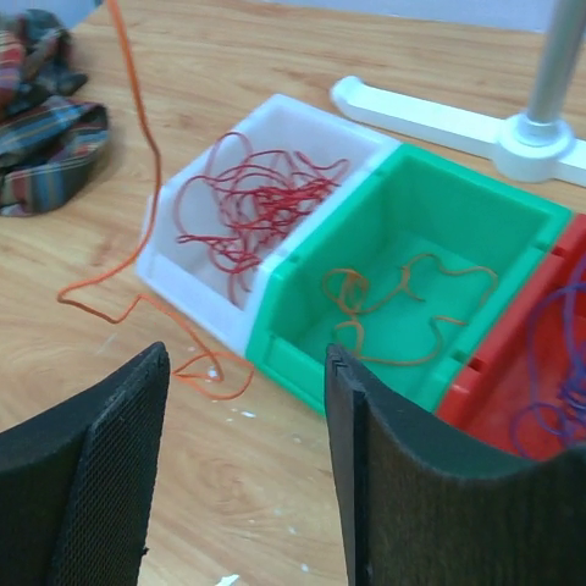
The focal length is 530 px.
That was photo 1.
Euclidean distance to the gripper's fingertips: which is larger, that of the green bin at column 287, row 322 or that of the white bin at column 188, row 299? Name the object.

white bin

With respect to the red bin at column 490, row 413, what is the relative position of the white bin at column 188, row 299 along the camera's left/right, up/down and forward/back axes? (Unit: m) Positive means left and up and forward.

(+0.194, +0.069, +0.050)

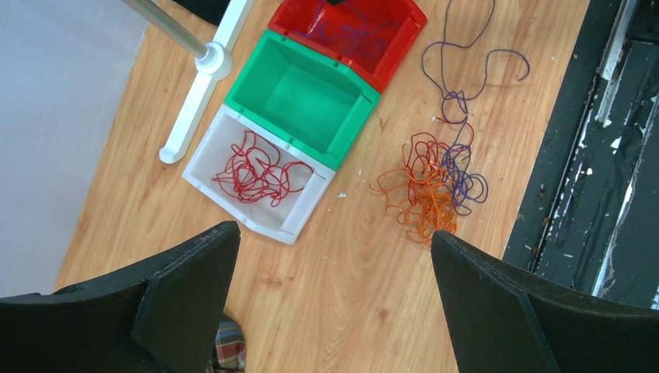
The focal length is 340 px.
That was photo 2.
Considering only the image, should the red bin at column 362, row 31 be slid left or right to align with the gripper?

left

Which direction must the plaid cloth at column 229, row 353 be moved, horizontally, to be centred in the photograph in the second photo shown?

right

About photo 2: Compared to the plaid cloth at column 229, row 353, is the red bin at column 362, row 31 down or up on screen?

up

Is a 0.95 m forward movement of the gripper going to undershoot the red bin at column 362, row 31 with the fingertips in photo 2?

No.

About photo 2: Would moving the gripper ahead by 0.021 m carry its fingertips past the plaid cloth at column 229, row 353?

No.

